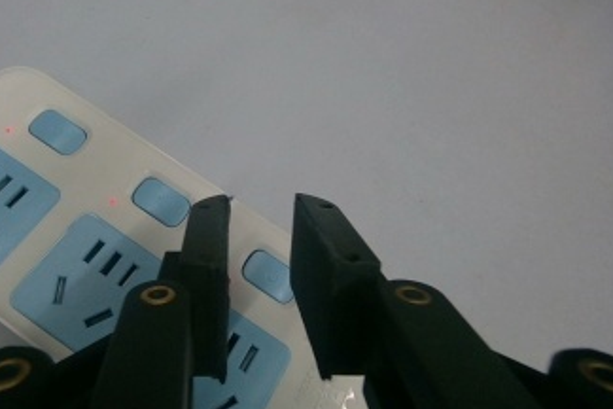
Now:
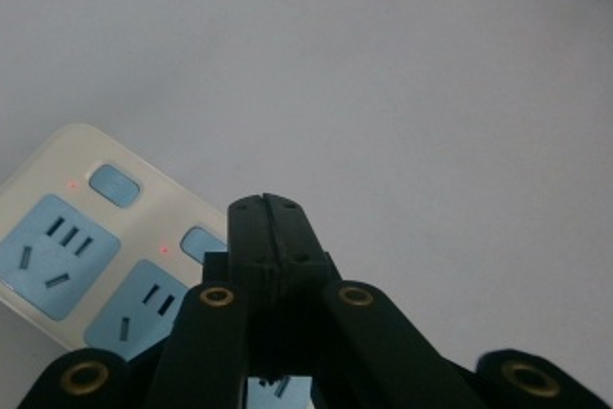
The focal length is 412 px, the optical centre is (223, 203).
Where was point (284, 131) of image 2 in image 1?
[261, 90]
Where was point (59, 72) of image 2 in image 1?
[12, 27]
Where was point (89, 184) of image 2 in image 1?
[29, 130]
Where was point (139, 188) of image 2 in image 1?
[86, 135]
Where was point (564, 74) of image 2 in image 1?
[566, 36]
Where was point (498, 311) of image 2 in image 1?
[503, 283]
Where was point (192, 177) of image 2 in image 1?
[156, 136]
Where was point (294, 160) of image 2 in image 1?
[271, 119]
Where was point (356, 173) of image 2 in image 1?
[341, 134]
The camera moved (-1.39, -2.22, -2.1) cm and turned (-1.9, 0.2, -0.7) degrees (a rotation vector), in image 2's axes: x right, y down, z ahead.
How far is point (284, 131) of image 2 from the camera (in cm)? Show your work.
Same point in image 1: (261, 90)
Lens distortion: small
Corrected for the turn = (261, 90) rotated by (1.9, -0.2, 0.7) degrees = (261, 76)
Shift in y = 76 - 131 = -55 px
Pixels from centre = 76 - 203 = -127 px
Depth = (focal length * move down - pixels from centre * move ahead) / shift = (412 * (-2.22) - (-127) * (-2.1)) / (-55) = (-914.64 - 266.7) / (-55) = -1181.34 / (-55) = 21.5 cm
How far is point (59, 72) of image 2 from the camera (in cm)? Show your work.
Same point in image 1: (12, 27)
Lens distortion: small
Corrected for the turn = (12, 27) rotated by (1.9, -0.2, 0.7) degrees = (9, 8)
Shift in y = 8 - 72 = -64 px
Pixels from centre = 8 - 203 = -195 px
Depth = (focal length * move down - pixels from centre * move ahead) / shift = (412 * (-2.22) - (-195) * (-2.1)) / (-64) = (-914.64 - 409.5) / (-64) = -1324.14 / (-64) = 20.7 cm
